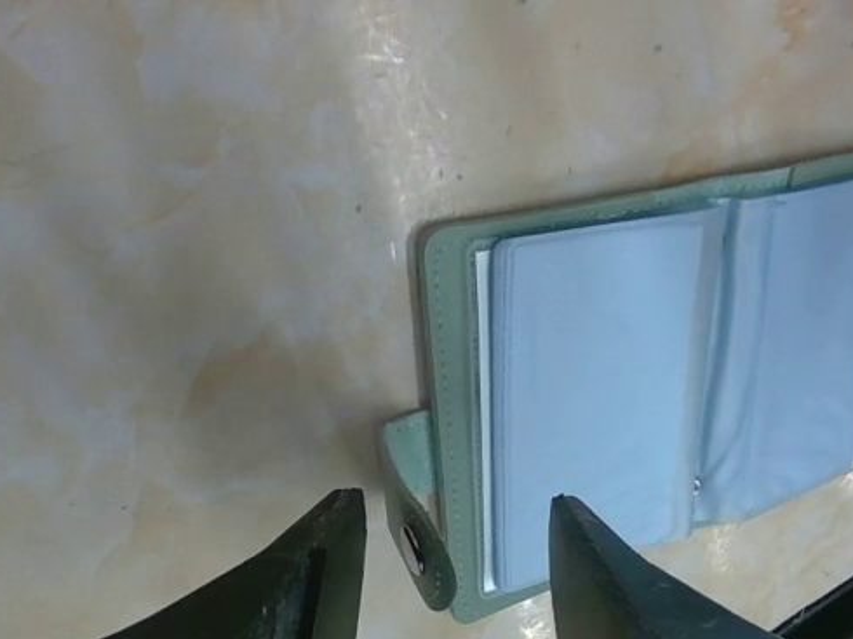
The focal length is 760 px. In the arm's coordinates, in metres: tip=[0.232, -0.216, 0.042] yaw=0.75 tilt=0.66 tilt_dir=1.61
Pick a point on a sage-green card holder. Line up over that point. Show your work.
Sage-green card holder: pixel (446, 526)
Going straight down, the gripper lands at: (394, 460)
Error right in the image ~ 0.013 m
Error up in the image ~ -0.021 m
Image right, in the arm's axes = (cos(yaw), sin(yaw)) = (cos(0.75), sin(0.75)) = (0.732, 0.682)
Image up, in the arm's axes = (-sin(yaw), cos(yaw)) = (-0.682, 0.732)
Move = error right * image right + error up * image up = 0.013 * (0.732, 0.682) + (-0.021) * (-0.682, 0.732) = (0.024, -0.007) m
New position = tip + move = (0.232, -0.216) + (0.024, -0.007) = (0.256, -0.223) m
Length of the move = sqrt(0.024**2 + (-0.007)**2) = 0.025 m
Lined up before the move (within 0.02 m)? 0.025 >= 0.02, so no
